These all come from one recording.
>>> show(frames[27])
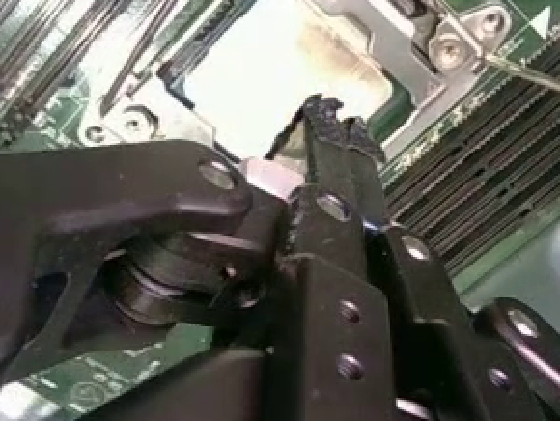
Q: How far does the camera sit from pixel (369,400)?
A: around 7.9 cm
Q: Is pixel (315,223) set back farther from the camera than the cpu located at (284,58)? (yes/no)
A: no
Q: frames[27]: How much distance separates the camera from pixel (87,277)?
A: around 9.7 cm
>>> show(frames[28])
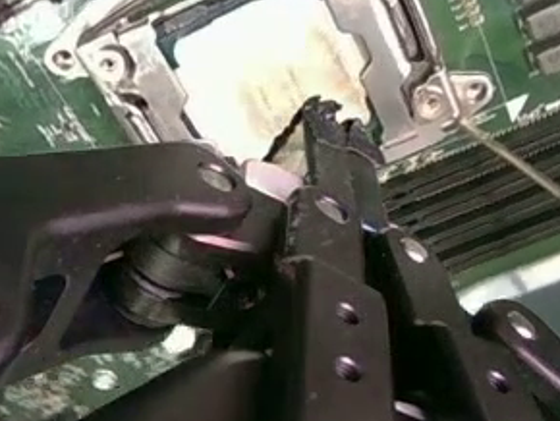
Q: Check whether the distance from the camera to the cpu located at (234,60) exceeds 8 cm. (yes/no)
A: yes
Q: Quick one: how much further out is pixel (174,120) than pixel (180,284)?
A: around 9.2 cm
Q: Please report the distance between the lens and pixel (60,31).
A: around 19.3 cm
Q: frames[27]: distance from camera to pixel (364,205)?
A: around 13.6 cm
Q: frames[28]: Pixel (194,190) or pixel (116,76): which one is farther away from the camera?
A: pixel (116,76)
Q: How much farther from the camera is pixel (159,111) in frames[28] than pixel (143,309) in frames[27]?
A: 9.2 cm
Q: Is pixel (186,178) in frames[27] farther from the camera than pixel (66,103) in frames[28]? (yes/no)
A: no
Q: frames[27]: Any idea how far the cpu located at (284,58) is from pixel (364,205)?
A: around 6.8 cm
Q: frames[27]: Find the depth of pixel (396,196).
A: around 22.1 cm
